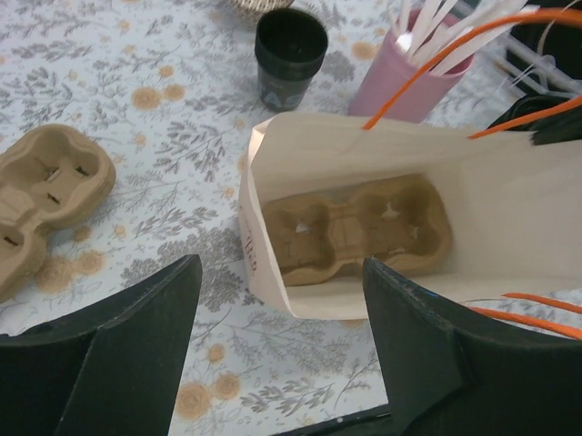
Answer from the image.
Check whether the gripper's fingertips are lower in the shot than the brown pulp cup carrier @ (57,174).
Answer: Yes
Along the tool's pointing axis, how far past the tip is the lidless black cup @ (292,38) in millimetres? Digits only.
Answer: 407
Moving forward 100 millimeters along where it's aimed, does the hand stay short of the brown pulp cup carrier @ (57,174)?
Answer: Yes
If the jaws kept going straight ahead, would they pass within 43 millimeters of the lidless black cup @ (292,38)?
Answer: No
